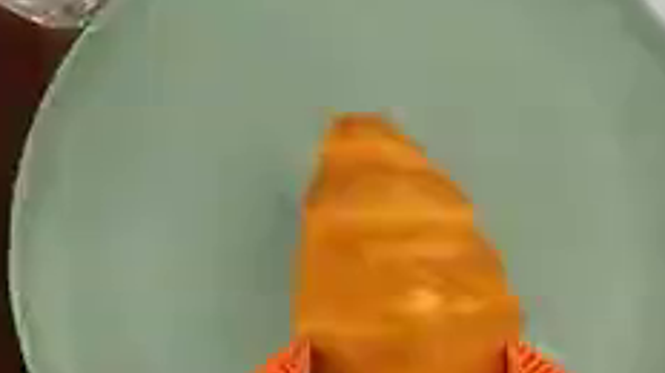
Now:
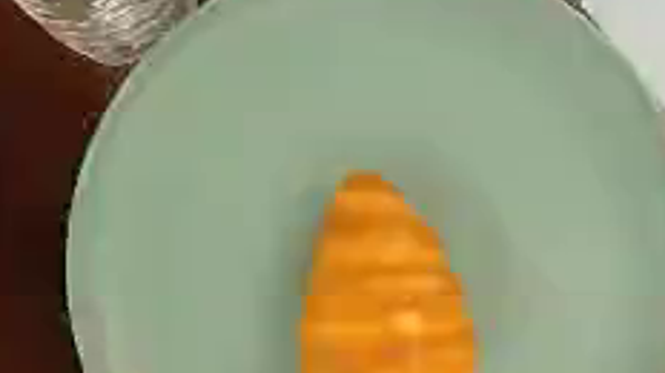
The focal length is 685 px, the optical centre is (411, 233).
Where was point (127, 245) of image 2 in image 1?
[81, 240]
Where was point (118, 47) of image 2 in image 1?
[65, 7]
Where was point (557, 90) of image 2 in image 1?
[579, 57]
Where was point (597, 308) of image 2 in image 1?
[623, 311]
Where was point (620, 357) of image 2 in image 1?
[648, 367]
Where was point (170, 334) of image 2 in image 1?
[133, 341]
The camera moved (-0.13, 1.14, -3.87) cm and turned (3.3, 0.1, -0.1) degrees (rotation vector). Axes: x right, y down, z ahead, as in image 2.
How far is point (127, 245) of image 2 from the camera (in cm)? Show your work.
Match in image 1: (81, 240)
Lens distortion: small
Without the rotation = (81, 240) rotated by (-3.3, -0.1, 0.1) degrees = (79, 279)
Shift in x = 79 − 127 = -48 px
Pixels from centre = 79 − 411 = -332 px
Depth = (focal length × move right − pixels from centre × move ahead) / shift = (685 × (-0.13) − (-332) × (-3.87)) / (-48) = (-89.05 − 1284.84) / (-48) = -1373.89 / (-48) = 28.6 cm
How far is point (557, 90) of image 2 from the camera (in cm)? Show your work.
Match in image 1: (579, 57)
Lens distortion: small
Without the rotation = (579, 57) rotated by (-3.3, -0.1, 0.1) degrees = (576, 99)
Shift in x = 576 − 557 = 19 px
Pixels from centre = 576 − 411 = 165 px
Depth = (focal length × move right − pixels from centre × move ahead) / shift = (685 × (-0.13) − 165 × (-3.87)) / 19 = (-89.05 − (-638.55)) / 19 = 549.5 / 19 = 28.9 cm
